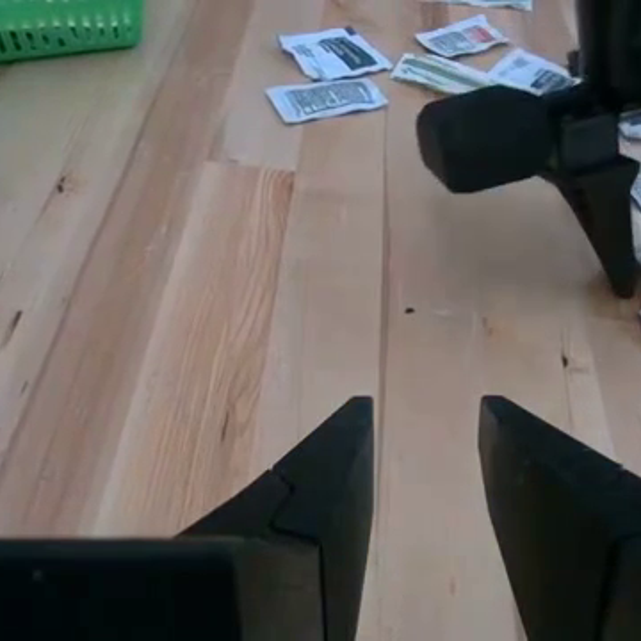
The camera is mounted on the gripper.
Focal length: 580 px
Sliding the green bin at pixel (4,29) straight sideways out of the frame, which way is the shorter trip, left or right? Left
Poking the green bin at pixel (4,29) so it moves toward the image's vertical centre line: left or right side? Left
